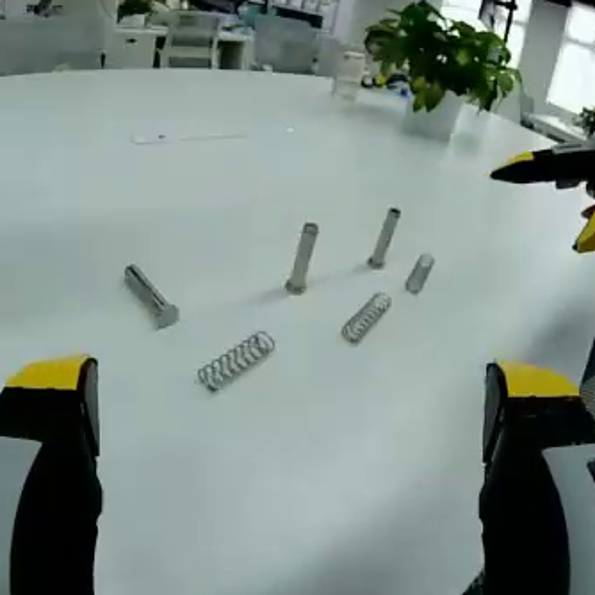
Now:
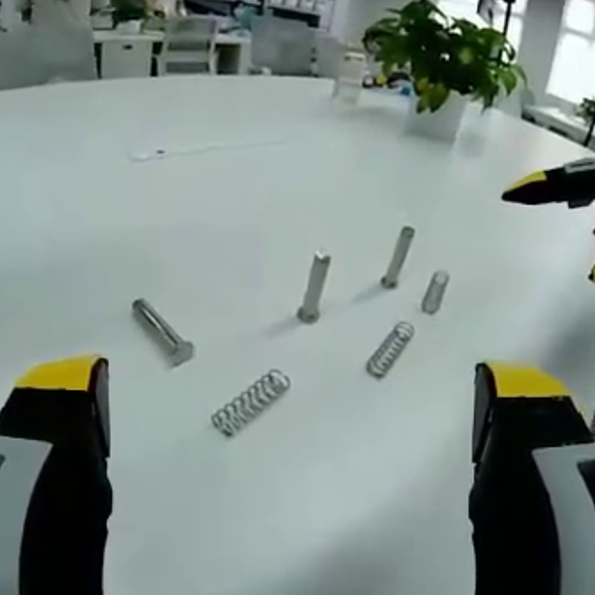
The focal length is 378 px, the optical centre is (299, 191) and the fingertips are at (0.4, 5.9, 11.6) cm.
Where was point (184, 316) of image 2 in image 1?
[172, 282]
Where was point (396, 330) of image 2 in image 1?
[374, 299]
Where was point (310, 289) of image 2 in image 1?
[298, 263]
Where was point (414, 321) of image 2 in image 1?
[394, 295]
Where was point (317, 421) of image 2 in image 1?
[299, 381]
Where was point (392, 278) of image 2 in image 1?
[379, 259]
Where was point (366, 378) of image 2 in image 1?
[342, 343]
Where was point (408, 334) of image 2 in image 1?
[386, 304]
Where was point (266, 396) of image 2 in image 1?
[251, 356]
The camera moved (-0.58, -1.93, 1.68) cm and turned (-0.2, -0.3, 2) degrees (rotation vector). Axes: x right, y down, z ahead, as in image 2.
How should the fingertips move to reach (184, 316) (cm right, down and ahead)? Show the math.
Same point in image 1: (172, 282)
Lens distortion: too large to triangulate
Depth by eye ~ 25.2 cm
Right of the camera ~ -8.3 cm
Down from the camera ~ 8.9 cm
Offset = (right, down, depth) - fingertips = (-8.3, 8.9, 25.2) - (0.4, 5.9, 11.6) = (-8.7, 3.0, 13.6) cm
Would closing now pinch that exact spot? no
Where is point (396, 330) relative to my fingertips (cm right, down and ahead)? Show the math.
Same point in image 1: (374, 299)
Lens distortion: too large to triangulate
Depth by eye ~ 26.4 cm
Right of the camera ~ 7.2 cm
Down from the camera ~ 10.4 cm
Offset = (right, down, depth) - fingertips = (7.2, 10.4, 26.4) - (0.4, 5.9, 11.6) = (6.8, 4.5, 14.8) cm
Would closing now pinch that exact spot? no
